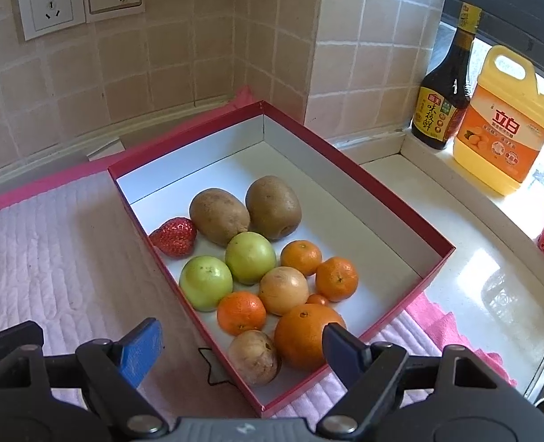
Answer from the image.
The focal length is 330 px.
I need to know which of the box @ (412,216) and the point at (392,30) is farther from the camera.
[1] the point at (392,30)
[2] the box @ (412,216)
1
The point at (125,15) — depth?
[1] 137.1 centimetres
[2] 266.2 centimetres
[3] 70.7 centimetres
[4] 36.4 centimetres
4
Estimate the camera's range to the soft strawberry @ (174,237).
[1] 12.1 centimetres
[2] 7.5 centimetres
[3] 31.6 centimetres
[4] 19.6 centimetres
3
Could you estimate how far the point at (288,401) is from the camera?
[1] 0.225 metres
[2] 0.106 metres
1
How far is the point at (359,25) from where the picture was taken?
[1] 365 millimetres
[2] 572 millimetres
1
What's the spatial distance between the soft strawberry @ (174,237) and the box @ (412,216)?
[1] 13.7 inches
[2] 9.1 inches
2
